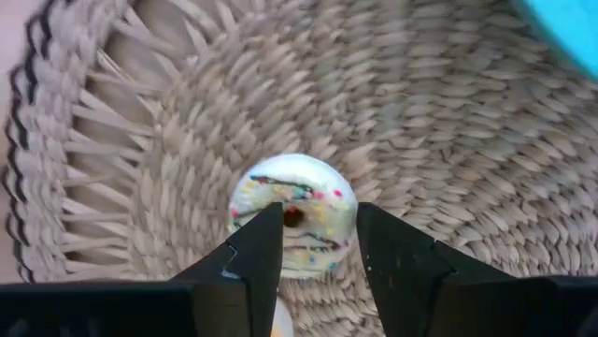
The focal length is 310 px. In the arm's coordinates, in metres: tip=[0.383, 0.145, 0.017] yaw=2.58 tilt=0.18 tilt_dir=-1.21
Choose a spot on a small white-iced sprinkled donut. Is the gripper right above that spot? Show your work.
Small white-iced sprinkled donut: pixel (294, 196)
Where the gripper would land: (327, 217)
Gap right in the picture: about -0.011 m
Gap up in the picture: about 0.008 m
Picture right, in the arm's axes = (cos(yaw), sin(yaw)) = (cos(2.58), sin(2.58)) = (-0.846, 0.533)
Picture up, in the arm's axes = (-sin(yaw), cos(yaw)) = (-0.533, -0.846)
Move = gap right * picture right + gap up * picture up = -0.011 * (-0.846, 0.533) + 0.008 * (-0.533, -0.846) = (0.005, -0.013) m
Goal = tip + move = (0.383, 0.145) + (0.005, -0.013) = (0.388, 0.132) m
Distance to move = sqrt(0.005^2 + (-0.013)^2) = 0.014 m
Lined up (within 0.02 m)? 0.014 < 0.02, so yes
